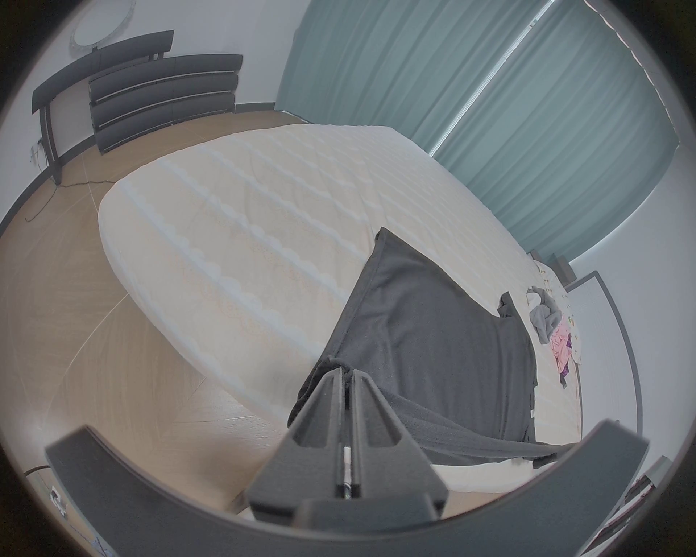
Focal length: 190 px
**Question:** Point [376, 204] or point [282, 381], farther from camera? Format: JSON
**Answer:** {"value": "point [376, 204]"}

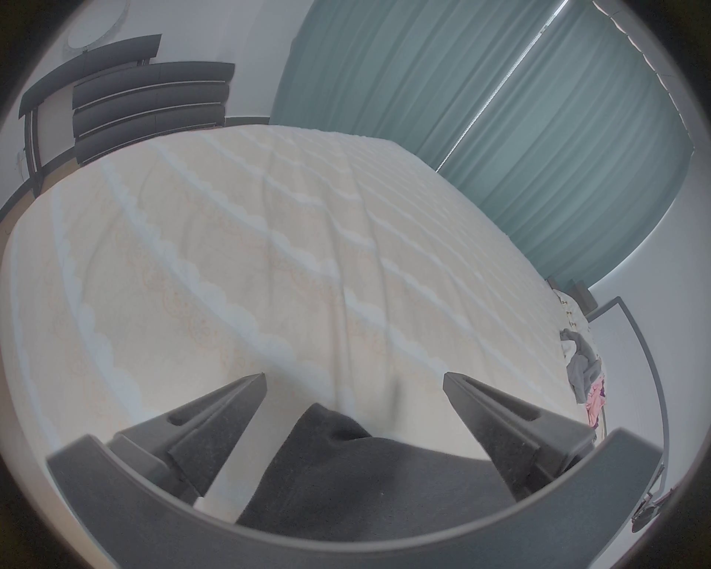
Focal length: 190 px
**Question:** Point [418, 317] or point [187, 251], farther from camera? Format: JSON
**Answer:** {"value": "point [418, 317]"}

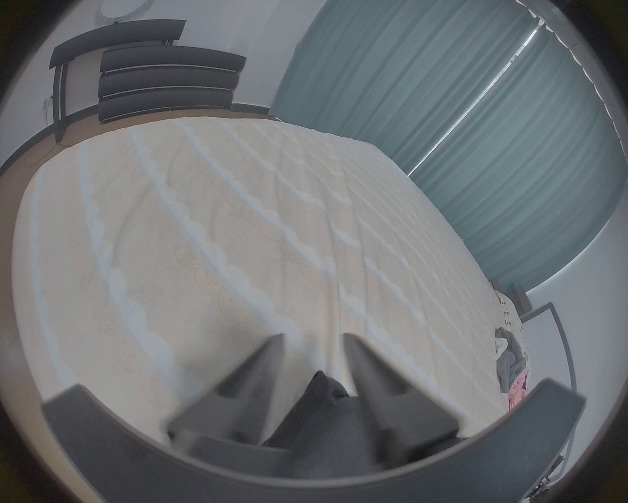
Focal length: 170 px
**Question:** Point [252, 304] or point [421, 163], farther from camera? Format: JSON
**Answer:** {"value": "point [421, 163]"}

